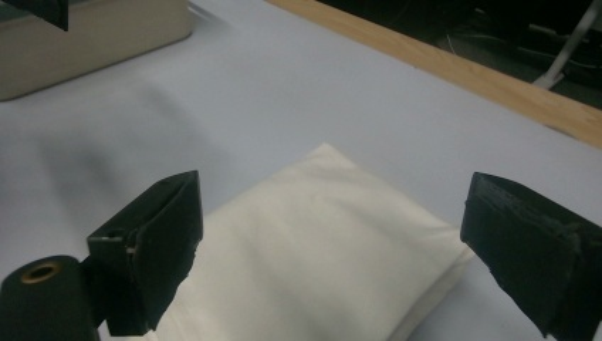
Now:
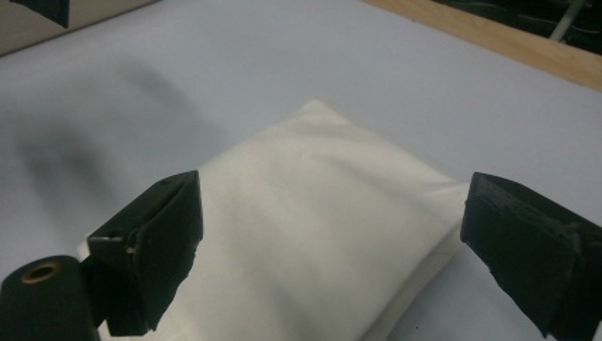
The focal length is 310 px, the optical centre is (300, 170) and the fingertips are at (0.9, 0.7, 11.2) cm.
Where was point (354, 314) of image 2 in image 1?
out of view
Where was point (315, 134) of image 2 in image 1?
[326, 178]
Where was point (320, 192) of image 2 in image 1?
[331, 232]
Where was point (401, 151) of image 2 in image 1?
[402, 196]
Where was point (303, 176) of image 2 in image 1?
[315, 217]
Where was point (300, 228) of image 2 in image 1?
[313, 264]
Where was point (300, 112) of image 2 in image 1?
[311, 156]
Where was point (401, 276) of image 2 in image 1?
[407, 304]
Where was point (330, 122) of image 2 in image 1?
[339, 166]
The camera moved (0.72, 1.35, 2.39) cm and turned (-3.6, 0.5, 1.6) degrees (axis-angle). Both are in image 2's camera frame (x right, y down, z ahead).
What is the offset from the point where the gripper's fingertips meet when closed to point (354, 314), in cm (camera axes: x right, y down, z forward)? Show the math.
In image 1: out of view, so can't triangulate
Depth ≈ 11.5 cm
Right of the camera = (x - centre x) × depth / focal length = (354 - 300) × 11.5 / 310 = 2.0 cm
Down from the camera = (y - centre y) × depth / focal length = (314 - 170) × 11.5 / 310 = 5.3 cm
From the fingertips = (right, down, depth) - fingertips = (2.0, 5.3, 11.5) - (0.9, 0.7, 11.2) = (1.1, 4.6, 0.3) cm
Between the fingers? no
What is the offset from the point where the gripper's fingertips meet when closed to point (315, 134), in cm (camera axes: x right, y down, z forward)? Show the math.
In image 1: (326, 178)
Lens distortion: small
With the camera's turn undone = (326, 178) rotated by (3.6, -0.5, -1.6) degrees = (323, 158)
Parallax in y = 158 - 134 = 24 px
Pixels from centre = 158 - 170 = -12 px
Depth = (focal length × move down - pixels from centre × move ahead) / parallax = (310 × 1.35 - (-12) × 2.39) / 24 = (418.5 - (-28.68)) / 24 = 447.18 / 24 = 18.6 cm
Right of the camera = (x - centre x) × depth / focal length = (315 - 300) × 18.6 / 310 = 0.9 cm
Down from the camera = (y - centre y) × depth / focal length = (134 - 170) × 18.6 / 310 = -2.2 cm
From the fingertips = (right, down, depth) - fingertips = (0.9, -2.2, 18.6) - (0.9, 0.7, 11.2) = (0.0, -2.9, 7.4) cm
Between the fingers? no
